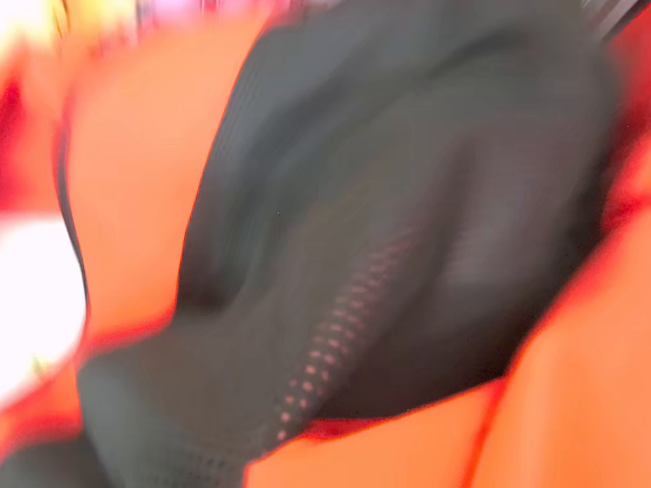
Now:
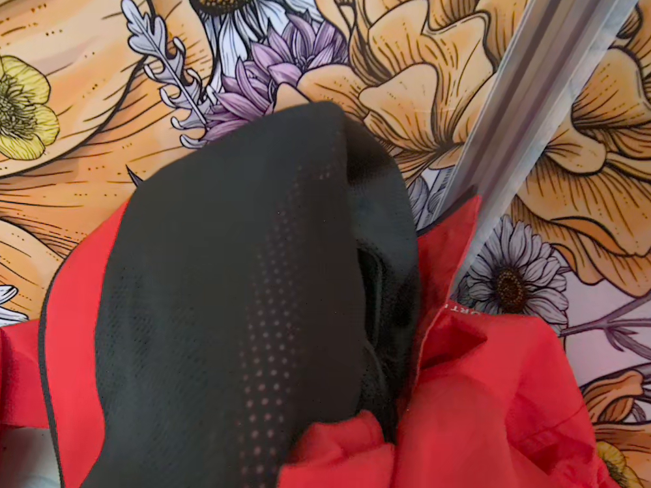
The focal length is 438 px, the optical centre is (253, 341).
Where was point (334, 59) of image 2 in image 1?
out of view
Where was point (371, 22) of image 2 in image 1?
out of view
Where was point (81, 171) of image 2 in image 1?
out of view
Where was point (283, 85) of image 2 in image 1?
out of view
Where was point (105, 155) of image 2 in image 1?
out of view
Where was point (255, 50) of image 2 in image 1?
out of view
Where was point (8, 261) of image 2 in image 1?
out of view
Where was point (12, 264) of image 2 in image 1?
out of view
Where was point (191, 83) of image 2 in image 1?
out of view
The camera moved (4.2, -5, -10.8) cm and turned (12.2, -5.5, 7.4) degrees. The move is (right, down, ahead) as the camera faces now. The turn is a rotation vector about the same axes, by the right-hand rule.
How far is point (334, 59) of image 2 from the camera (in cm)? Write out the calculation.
In image 1: out of view, so can't triangulate
Estimated depth: about 27.7 cm
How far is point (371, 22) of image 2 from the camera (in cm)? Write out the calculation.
In image 1: out of view, so can't triangulate
Estimated depth: about 26.4 cm
